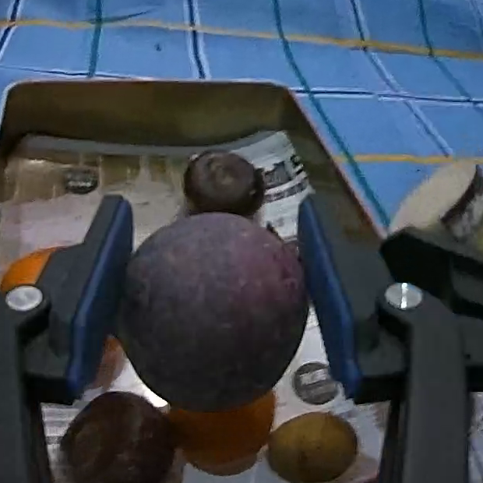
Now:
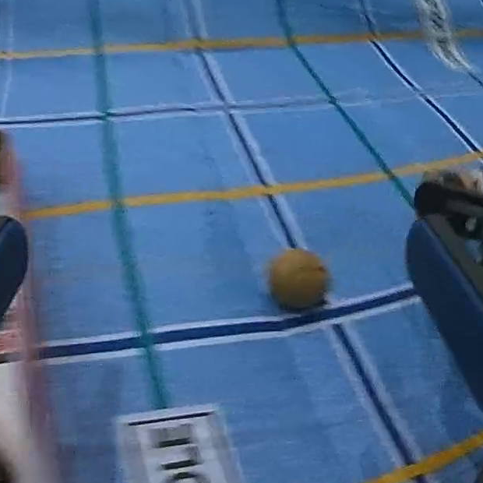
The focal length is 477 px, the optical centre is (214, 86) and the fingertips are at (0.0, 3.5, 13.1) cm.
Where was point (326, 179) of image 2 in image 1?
out of view
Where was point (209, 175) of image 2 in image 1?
[407, 145]
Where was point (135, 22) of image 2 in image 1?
[309, 17]
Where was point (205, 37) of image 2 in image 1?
[367, 38]
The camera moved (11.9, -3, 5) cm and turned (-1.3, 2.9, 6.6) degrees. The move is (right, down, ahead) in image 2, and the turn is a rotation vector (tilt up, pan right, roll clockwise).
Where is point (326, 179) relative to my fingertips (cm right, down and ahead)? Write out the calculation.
In image 1: out of view, so can't triangulate
Depth by eye ~ 25.6 cm
Right of the camera ~ 6.2 cm
Down from the camera ~ 5.1 cm
From the fingertips = (right, down, depth) - fingertips = (6.2, 5.1, 25.6) - (0.0, 3.5, 13.1) = (6.2, 1.6, 12.5) cm
Between the fingers? no
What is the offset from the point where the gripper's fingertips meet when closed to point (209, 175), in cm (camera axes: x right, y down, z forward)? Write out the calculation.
In image 1: (407, 145)
Lens distortion: too large to triangulate
Depth by eye ~ 25.3 cm
Right of the camera = (x - centre x) * depth / focal length = (209 - 214) * 25.3 / 477 = -0.3 cm
Down from the camera = (y - centre y) * depth / focal length = (175 - 86) * 25.3 / 477 = 4.7 cm
From the fingertips = (right, down, depth) - fingertips = (-0.3, 4.7, 25.3) - (0.0, 3.5, 13.1) = (-0.3, 1.2, 12.2) cm
Between the fingers? no
